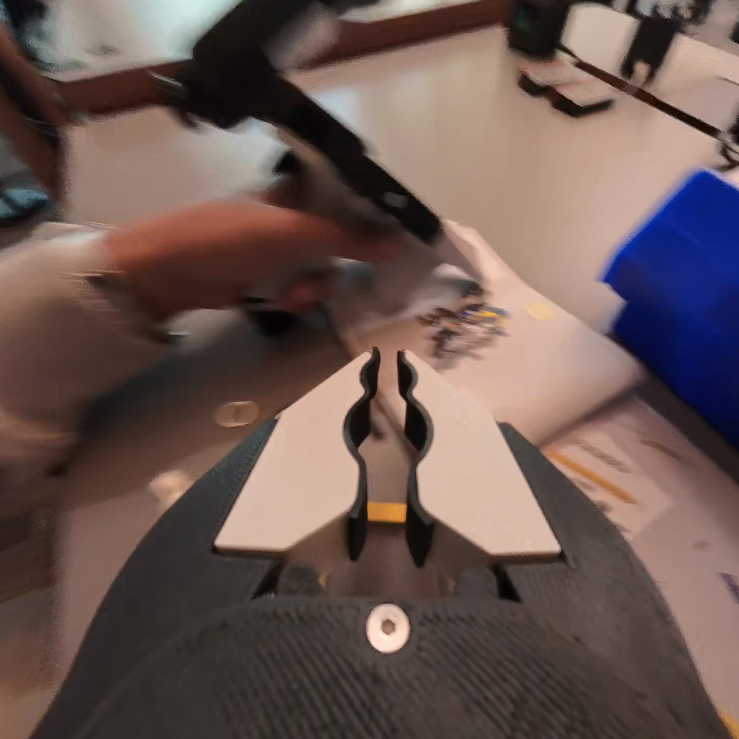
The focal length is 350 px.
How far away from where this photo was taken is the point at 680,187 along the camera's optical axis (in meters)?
0.15

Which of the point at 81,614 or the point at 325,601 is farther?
the point at 81,614

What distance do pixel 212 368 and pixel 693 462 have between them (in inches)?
10.99

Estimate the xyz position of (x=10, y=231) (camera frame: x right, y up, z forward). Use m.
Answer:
(-1.506, 0.571, 1.617)

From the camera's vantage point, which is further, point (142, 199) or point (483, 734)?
point (142, 199)

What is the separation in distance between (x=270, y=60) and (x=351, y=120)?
0.28 metres

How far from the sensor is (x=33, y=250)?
0.552 ft

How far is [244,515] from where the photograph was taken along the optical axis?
0.07 meters

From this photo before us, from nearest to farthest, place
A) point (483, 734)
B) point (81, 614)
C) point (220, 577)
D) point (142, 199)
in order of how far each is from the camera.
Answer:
point (483, 734) < point (220, 577) < point (81, 614) < point (142, 199)

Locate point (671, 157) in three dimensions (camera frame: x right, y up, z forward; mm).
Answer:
(281, 195, 320)

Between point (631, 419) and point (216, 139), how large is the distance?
0.47m

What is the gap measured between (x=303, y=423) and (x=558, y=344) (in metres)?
0.16

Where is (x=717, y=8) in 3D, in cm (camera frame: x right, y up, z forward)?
(225.6, 232.6, 225.9)

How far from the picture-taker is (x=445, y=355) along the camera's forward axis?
0.21 metres

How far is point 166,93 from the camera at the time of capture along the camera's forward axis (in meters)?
0.18

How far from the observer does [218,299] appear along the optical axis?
0.669 feet

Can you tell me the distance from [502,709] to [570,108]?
498 millimetres

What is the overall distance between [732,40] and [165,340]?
3473 millimetres

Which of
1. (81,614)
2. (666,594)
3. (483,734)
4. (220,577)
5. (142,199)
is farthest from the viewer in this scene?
(142,199)

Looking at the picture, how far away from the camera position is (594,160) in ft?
1.08

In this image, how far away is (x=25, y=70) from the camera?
50.61 inches

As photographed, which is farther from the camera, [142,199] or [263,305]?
[142,199]

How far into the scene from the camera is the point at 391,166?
0.35 meters
